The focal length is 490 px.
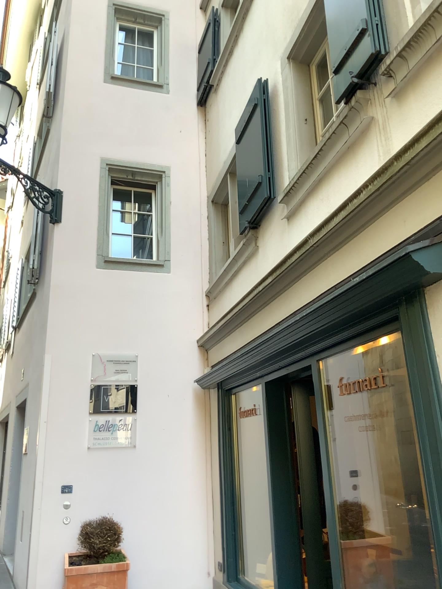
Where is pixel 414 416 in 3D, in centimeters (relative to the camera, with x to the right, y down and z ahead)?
(85, 54, 216)

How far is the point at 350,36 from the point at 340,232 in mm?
1060

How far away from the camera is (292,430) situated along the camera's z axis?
412 centimetres

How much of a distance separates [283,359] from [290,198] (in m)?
1.18

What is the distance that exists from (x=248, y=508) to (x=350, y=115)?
3.74 meters

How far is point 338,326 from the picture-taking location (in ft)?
9.18

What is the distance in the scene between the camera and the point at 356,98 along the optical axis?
9.02ft

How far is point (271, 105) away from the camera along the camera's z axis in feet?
13.4

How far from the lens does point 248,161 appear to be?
4.29 m

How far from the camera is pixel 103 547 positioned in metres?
4.38

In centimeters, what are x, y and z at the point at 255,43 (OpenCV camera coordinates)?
(33, -244, 481)

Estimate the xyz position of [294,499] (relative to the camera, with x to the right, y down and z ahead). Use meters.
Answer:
(0.59, 1.67, 3.97)

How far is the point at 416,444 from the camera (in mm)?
2145

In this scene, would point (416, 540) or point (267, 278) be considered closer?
point (416, 540)

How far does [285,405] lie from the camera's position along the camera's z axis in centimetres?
416

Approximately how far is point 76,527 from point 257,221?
3.29 m

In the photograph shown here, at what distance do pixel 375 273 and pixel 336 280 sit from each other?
2.26ft

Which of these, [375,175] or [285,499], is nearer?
[375,175]

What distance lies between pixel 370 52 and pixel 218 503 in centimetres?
419

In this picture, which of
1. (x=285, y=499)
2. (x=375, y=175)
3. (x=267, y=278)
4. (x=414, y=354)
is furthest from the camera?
(x=285, y=499)

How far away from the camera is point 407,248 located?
203 cm

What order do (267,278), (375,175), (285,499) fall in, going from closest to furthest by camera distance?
(375,175), (267,278), (285,499)
